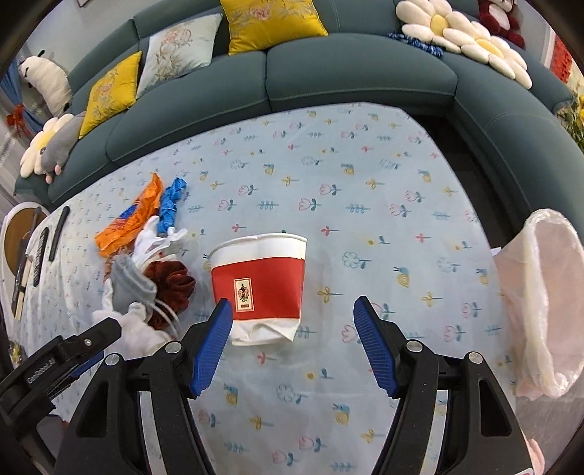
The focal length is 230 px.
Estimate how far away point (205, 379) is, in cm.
7.1
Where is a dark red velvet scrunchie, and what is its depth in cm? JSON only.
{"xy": [172, 288], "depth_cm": 19.6}
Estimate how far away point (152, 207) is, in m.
0.256
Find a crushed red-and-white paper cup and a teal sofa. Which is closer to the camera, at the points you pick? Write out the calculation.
Crushed red-and-white paper cup: pixel (260, 288), depth ≈ 17.3 cm
Teal sofa: pixel (358, 73), depth ≈ 53.2 cm
Comparison: 17.3 < 53.2
Closer to the camera: crushed red-and-white paper cup
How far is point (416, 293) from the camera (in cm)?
18.1
